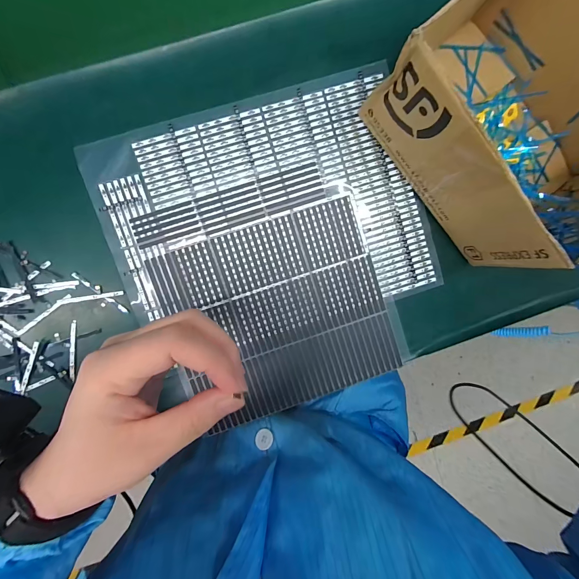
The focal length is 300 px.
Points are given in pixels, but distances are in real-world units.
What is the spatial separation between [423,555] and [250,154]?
0.338 m

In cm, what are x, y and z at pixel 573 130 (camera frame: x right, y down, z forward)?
(27.0, -15.2, 28.4)

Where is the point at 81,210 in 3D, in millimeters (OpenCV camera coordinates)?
(-191, -73, 267)

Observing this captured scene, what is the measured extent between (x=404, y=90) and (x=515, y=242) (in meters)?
0.147

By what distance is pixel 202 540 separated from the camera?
0.712 ft

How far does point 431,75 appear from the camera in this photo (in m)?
0.194

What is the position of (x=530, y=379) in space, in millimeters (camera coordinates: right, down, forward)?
(930, 345, 1154)

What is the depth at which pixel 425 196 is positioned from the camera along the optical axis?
11.43 inches

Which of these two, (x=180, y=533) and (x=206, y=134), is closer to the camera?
(x=180, y=533)

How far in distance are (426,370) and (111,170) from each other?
120.2cm

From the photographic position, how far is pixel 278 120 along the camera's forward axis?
11.04 inches

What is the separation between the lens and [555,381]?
113.8 centimetres

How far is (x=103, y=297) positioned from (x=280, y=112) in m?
0.243

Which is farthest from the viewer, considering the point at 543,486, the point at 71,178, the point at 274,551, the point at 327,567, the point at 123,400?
the point at 543,486

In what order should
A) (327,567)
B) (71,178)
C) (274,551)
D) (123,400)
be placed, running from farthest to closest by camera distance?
(71,178)
(274,551)
(327,567)
(123,400)

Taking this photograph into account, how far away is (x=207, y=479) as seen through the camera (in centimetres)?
28.0

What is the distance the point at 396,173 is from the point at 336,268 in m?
0.112

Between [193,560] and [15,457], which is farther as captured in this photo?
[193,560]

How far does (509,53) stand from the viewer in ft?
0.917

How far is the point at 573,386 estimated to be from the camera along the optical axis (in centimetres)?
115.2

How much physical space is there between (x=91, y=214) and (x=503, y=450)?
150.9cm

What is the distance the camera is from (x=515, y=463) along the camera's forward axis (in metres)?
1.139
